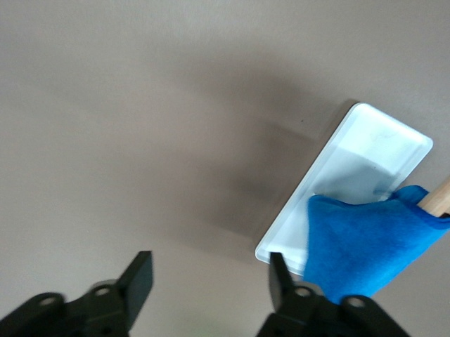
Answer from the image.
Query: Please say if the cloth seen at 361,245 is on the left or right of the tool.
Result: The answer is right.
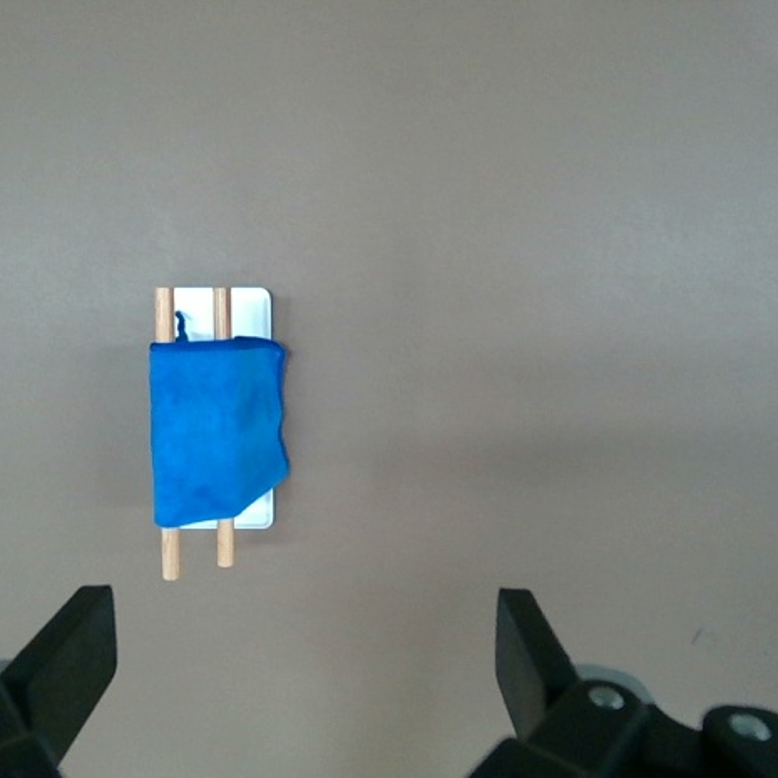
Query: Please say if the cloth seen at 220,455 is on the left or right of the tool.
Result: The answer is left.
